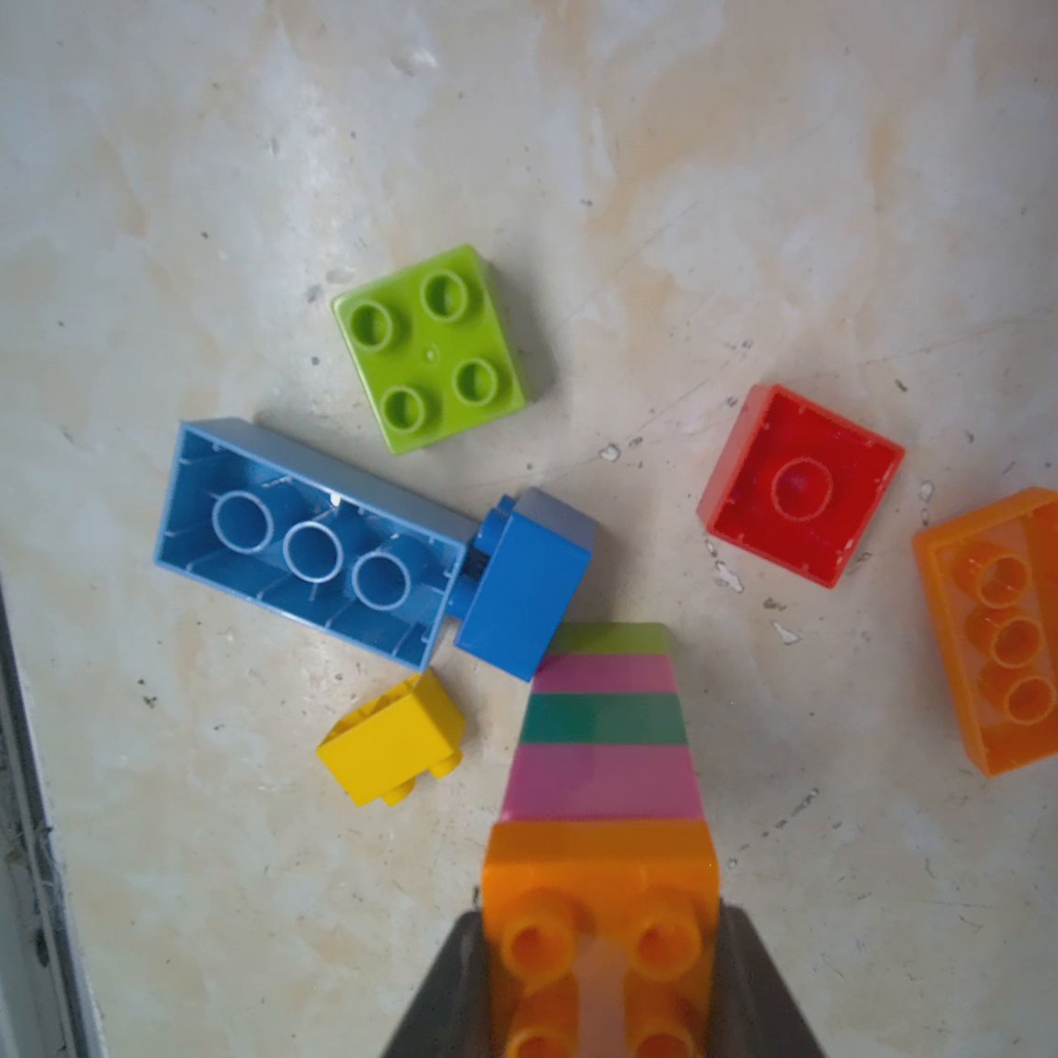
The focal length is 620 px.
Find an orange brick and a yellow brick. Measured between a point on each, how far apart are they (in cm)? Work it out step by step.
Orange brick: pixel (998, 559), depth ≈ 15.2 cm
Yellow brick: pixel (399, 740), depth ≈ 16.1 cm
Gap across the image ≈ 15.6 cm
Depth gap = 16.1 - 15.2 = 0.9 cm
Straight-line distance = √(gap across the image² + depth gap²) = √(15.6² + 0.9²) = 15.6 cm
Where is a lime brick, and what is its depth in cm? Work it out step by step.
Pixel: (424, 335)
Opposite edges: (361, 379), (500, 323)
Span in pixels = √((500 - 361)² + (379 - 323)²) = 150 px
Physical span ≈ 3.2 cm
Distance from the camera = focal length · physical span / span in pixels = 620 · 3.2 / 150 = 13.2 cm
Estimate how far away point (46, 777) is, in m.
0.18
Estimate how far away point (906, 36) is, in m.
0.13
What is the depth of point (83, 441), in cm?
15.7
